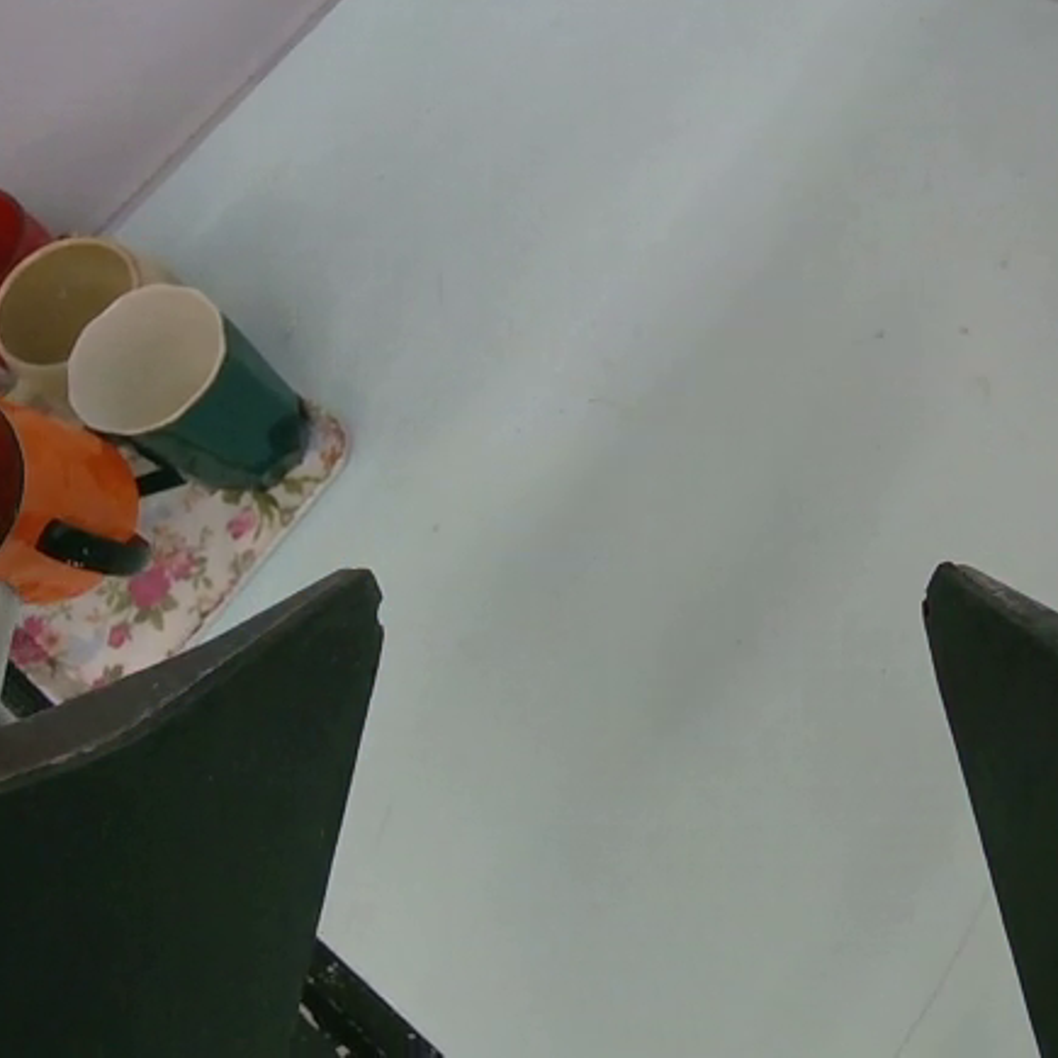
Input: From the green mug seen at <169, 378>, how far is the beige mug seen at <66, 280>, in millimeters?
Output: Roughly 128 millimeters in a straight line.
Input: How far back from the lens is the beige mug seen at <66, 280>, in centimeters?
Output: The depth is 53.9 centimeters.
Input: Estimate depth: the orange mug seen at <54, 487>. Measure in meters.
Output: It's about 0.382 meters away.
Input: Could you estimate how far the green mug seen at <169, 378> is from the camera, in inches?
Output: I'd say 18.7 inches.
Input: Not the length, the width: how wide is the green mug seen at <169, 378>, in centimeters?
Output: Best guess: 7.7 centimeters.
